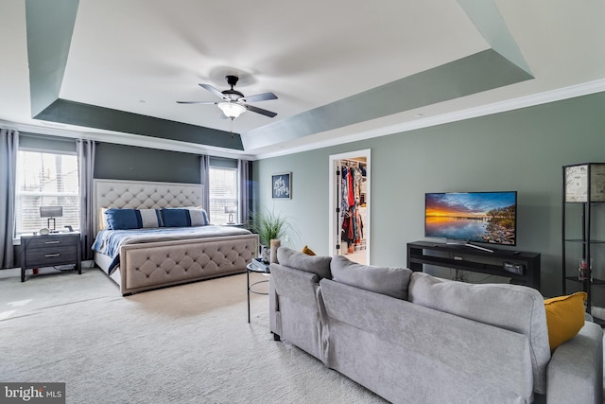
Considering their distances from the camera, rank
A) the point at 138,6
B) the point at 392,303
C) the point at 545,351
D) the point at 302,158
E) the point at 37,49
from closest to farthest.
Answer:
the point at 545,351, the point at 392,303, the point at 138,6, the point at 37,49, the point at 302,158

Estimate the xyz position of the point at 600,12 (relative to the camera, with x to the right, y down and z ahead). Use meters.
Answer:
(1.96, -1.24, 1.90)

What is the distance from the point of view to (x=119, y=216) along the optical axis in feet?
16.7

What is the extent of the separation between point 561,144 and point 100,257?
668 cm

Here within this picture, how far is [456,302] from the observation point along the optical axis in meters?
1.44

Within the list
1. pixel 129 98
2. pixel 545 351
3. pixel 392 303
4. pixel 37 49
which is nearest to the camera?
pixel 545 351

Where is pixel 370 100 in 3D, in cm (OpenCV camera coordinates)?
(94, -140, 401)

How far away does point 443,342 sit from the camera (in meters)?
1.43

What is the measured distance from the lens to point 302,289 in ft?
7.22

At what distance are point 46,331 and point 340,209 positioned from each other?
4455 mm

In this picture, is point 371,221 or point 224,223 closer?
point 371,221

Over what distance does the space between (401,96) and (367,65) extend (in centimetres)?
88

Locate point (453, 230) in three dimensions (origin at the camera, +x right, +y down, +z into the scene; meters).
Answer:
(1.95, 0.37, 3.74)

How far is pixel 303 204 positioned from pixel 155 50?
4.00 metres

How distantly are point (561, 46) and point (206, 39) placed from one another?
2.92m

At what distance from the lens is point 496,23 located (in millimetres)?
2225

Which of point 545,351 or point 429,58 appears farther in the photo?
point 429,58

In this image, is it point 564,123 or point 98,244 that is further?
point 98,244

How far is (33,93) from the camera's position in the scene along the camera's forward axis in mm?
3539

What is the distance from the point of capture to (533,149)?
3.32 meters

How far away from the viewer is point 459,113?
381cm

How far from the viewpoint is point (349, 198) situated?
6.54 metres

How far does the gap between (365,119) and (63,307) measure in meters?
4.50
